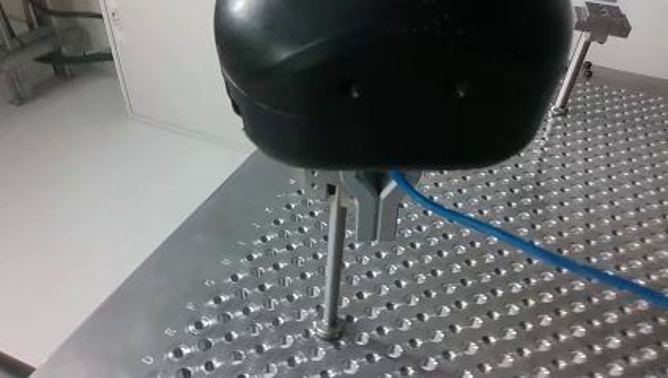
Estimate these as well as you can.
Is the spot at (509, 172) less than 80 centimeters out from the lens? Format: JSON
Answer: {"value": true}
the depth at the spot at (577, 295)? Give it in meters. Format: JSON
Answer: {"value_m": 0.318}
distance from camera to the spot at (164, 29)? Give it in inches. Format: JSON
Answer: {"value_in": 54.9}
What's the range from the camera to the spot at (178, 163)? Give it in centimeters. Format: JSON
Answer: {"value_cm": 151.4}
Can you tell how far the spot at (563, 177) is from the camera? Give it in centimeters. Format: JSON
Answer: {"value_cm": 42.5}
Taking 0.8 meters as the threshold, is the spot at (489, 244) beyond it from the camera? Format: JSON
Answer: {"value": false}
